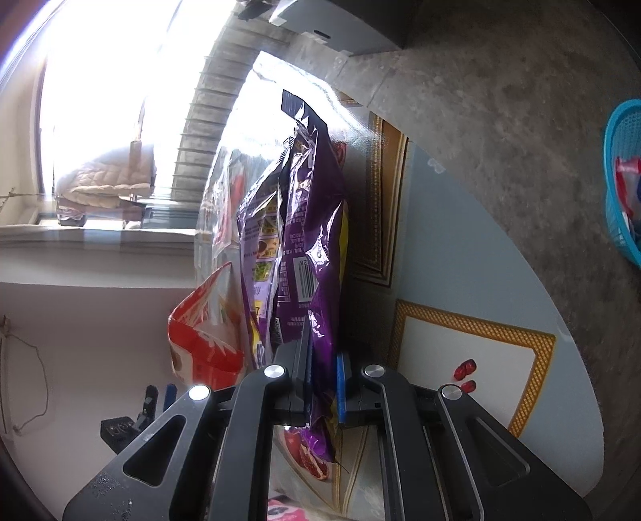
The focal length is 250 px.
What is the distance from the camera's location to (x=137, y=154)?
1.398m

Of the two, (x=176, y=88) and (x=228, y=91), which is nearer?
(x=176, y=88)

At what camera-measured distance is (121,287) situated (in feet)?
3.289

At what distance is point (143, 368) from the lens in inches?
47.18

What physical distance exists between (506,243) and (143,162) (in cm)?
224.1

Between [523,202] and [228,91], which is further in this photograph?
[228,91]

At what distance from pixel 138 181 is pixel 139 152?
0.800 feet

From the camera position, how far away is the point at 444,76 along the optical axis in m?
0.494

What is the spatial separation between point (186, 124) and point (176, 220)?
3.092ft

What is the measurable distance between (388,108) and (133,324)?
5.513ft

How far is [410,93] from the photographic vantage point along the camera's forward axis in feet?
1.956

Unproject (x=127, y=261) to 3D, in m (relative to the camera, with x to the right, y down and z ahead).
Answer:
(-1.194, -0.021, 1.110)

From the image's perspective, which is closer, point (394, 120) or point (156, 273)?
point (394, 120)

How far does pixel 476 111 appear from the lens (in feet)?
1.457

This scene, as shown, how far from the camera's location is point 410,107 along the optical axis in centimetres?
59.8

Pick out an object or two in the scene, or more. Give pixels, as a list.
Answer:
- purple foil wrapper [310,224]

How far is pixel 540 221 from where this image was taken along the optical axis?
1.170ft

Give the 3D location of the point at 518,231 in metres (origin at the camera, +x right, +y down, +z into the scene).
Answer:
(0.389, -0.070, 0.399)
